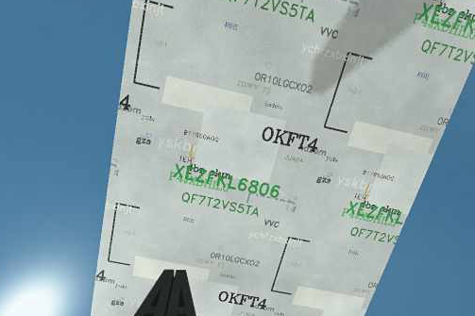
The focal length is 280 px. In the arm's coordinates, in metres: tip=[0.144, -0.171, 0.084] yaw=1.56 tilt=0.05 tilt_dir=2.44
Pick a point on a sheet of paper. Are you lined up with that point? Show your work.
Sheet of paper: pixel (276, 153)
Going straight down, the gripper lands at: (184, 212)
Offset right in the picture ≈ 0.061 m
Offset up in the picture ≈ 0.042 m
Picture right, in the arm's axes = (cos(yaw), sin(yaw)) = (cos(1.56), sin(1.56)) = (0.011, 1.000)
Picture up, in the arm's axes = (-sin(yaw), cos(yaw)) = (-1.000, 0.011)
Move = offset right × picture right + offset up × picture up = 0.061 × (0.011, 1.000) + 0.042 × (-1.000, 0.011) = (-0.041, 0.061) m
Target = tip + move = (0.144, -0.171) + (-0.041, 0.061) = (0.103, -0.110) m
Distance to move = √((-0.041)² + 0.061²) = 0.073 m
Lined up (within 0.02 m)? 0.073 ≥ 0.02, so no
